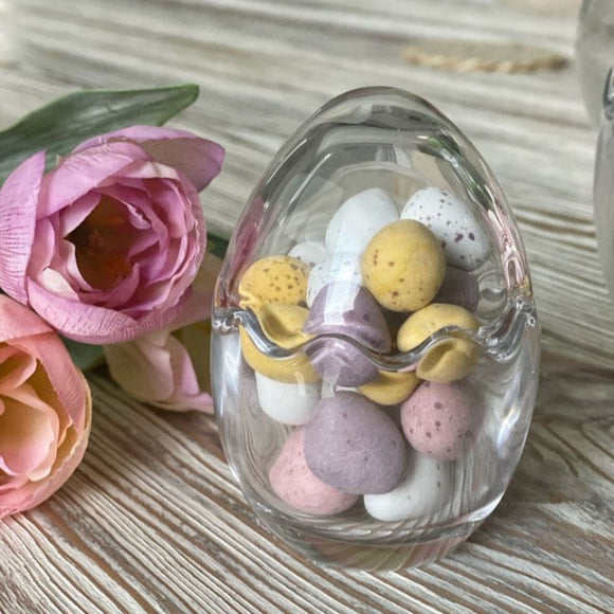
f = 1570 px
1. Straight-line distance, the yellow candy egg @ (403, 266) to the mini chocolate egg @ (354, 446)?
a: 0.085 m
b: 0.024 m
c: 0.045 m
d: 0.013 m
c
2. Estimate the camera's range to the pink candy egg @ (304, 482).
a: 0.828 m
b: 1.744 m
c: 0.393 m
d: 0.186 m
c
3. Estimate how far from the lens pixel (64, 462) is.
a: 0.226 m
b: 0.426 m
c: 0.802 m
b
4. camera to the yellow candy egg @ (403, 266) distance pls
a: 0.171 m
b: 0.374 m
b
